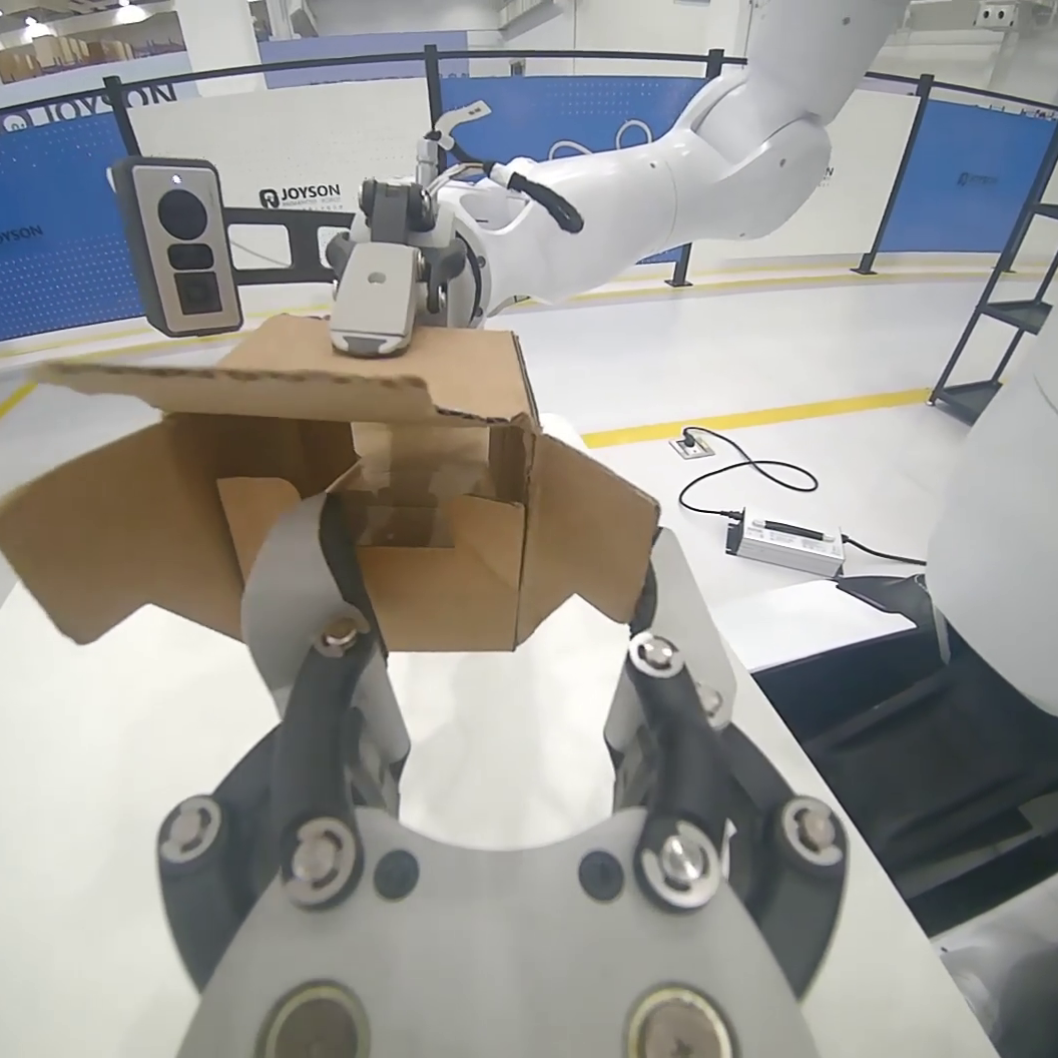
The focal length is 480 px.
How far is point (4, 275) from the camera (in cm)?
224.8
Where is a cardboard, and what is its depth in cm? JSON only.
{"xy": [479, 523], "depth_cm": 12.3}
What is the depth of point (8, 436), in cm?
191.0
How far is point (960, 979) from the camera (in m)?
0.38
